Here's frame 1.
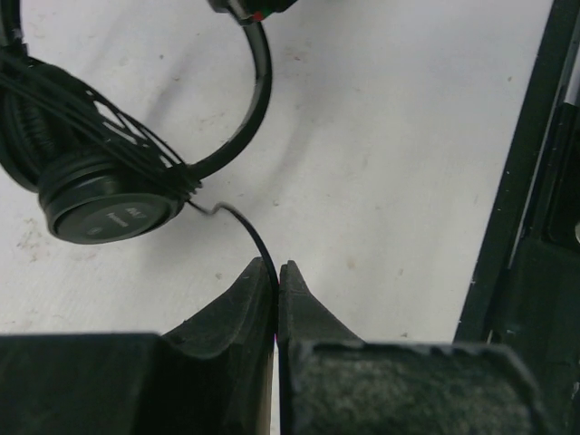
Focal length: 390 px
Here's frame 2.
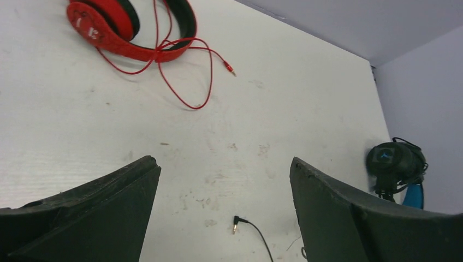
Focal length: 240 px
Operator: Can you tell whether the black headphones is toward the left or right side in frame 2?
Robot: right
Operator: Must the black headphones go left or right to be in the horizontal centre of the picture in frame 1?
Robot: right
